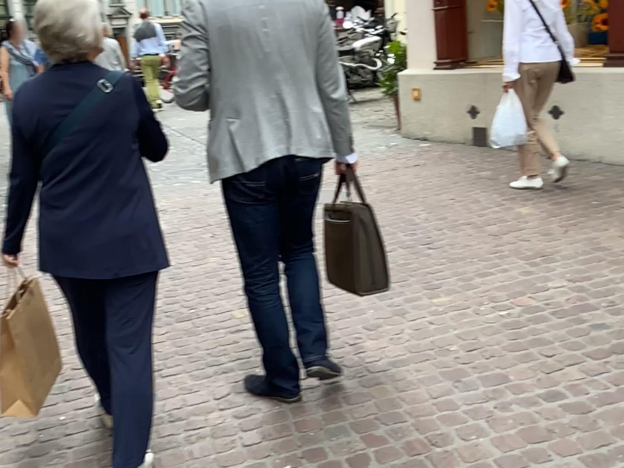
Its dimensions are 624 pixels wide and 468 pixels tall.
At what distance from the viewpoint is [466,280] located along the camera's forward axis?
4.36 meters

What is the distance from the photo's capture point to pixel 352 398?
10.7 ft

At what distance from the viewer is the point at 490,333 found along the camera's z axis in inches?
145

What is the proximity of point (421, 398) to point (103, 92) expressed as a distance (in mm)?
1572

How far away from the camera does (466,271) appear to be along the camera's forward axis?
14.7 ft

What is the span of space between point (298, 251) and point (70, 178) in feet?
3.05

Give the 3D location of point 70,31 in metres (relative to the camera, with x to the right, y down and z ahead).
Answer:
(-0.72, -0.60, 2.53)

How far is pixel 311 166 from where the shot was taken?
10.0 ft

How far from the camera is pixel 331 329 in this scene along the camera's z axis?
393 cm

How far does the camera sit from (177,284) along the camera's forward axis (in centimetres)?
484

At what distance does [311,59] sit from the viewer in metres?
2.98

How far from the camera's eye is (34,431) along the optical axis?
3.29 m

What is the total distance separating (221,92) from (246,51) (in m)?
0.16

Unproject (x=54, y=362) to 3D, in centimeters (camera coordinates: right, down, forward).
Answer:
(-92, 46, 305)

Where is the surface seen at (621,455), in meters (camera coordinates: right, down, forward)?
(0.93, 0.67, 2.69)
